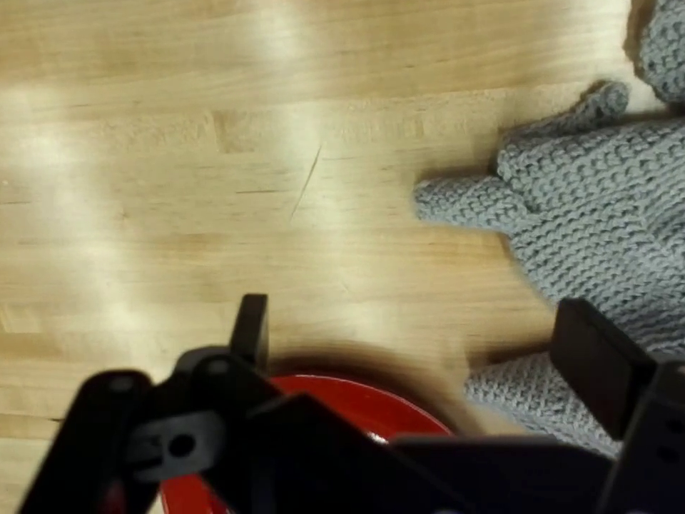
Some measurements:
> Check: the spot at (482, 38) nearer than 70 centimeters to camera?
yep
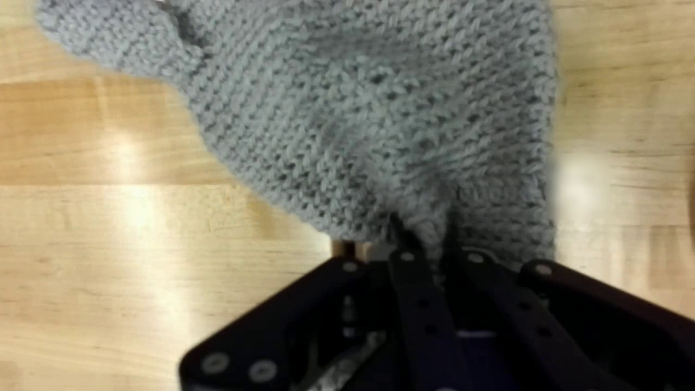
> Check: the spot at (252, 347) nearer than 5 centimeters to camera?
nope
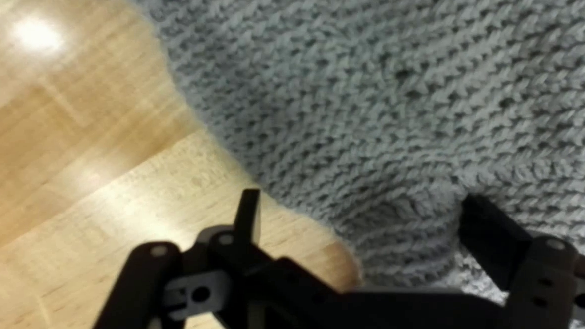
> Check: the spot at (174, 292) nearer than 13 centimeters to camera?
yep
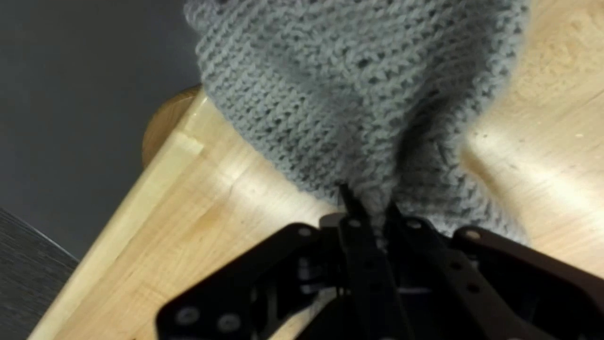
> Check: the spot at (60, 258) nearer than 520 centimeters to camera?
yep
